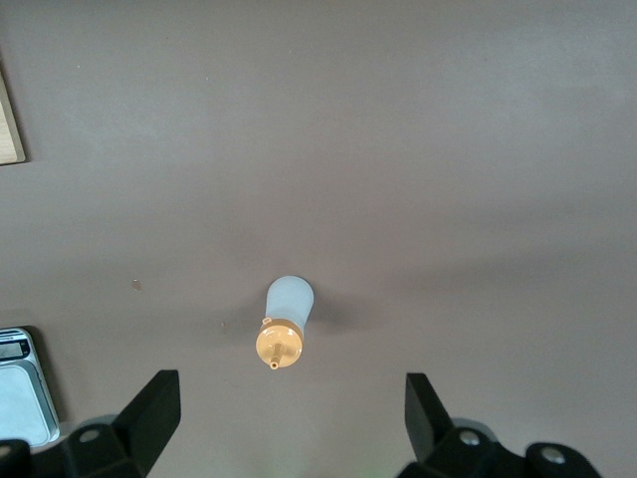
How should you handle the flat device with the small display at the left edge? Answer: Lift it gently by its sides and avoid pressing on its top or display.
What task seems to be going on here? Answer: You seem to be getting ready to pick up the item lying between your open gripper fingers.
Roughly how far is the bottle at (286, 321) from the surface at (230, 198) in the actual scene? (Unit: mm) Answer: ~212 mm
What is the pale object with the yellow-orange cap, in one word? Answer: Bottle
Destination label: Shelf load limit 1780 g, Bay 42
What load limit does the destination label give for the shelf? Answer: 1780 g
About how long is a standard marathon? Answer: About 42.2 kilometres
